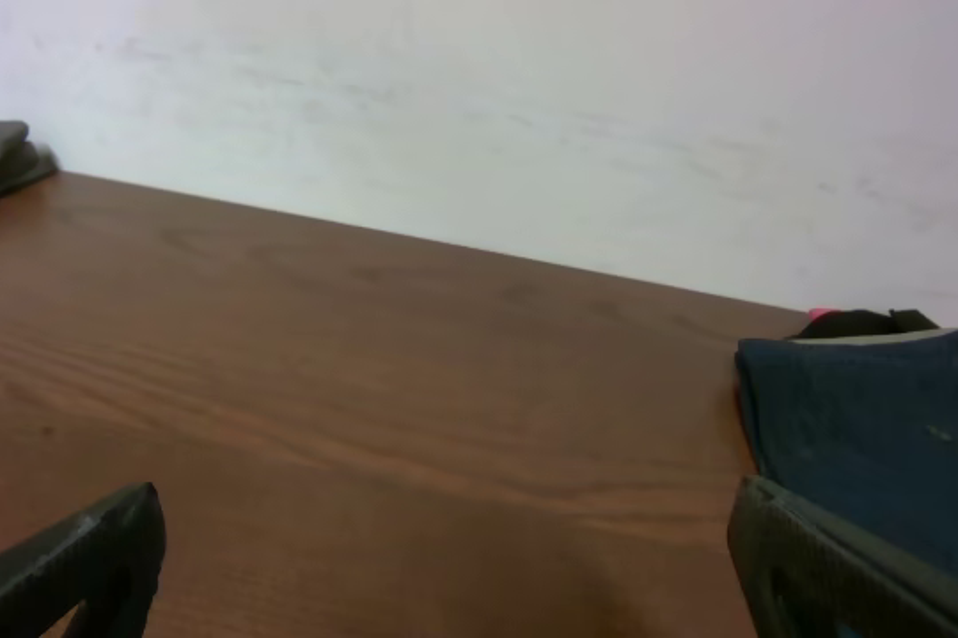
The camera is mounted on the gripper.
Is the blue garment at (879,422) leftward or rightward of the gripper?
right
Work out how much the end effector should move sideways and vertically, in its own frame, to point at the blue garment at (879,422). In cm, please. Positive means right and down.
[28.4, 14.7]
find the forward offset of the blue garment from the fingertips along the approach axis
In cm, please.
24.1
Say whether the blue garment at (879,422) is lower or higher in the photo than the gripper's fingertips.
higher
